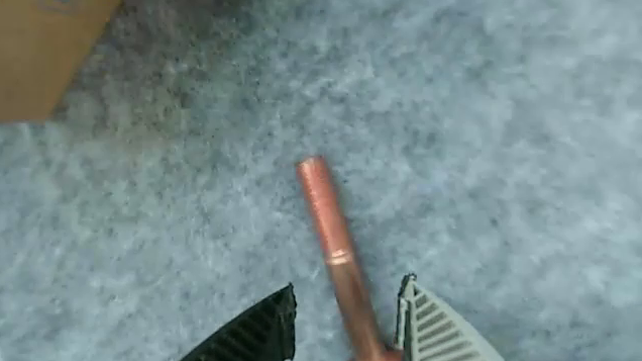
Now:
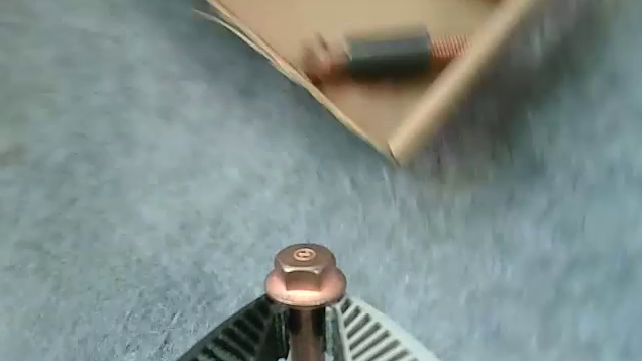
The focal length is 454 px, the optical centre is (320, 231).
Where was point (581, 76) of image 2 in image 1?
out of view
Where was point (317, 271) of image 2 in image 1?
moved
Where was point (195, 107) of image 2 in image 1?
out of view
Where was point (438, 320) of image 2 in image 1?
[145, 328]
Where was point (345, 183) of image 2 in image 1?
out of view
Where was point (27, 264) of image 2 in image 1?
out of view
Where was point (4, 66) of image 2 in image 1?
out of view
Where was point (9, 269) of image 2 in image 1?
out of view
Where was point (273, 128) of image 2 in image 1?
out of view
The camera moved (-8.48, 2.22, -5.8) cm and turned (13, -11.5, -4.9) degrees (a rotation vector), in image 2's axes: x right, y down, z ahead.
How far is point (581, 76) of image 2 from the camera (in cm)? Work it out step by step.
In image 1: out of view, so can't triangulate
Depth by eye ≈ 18.7 cm
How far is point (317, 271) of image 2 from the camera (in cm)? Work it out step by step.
In image 1: it moved, so can't triangulate
Depth by eye ≈ 11.6 cm
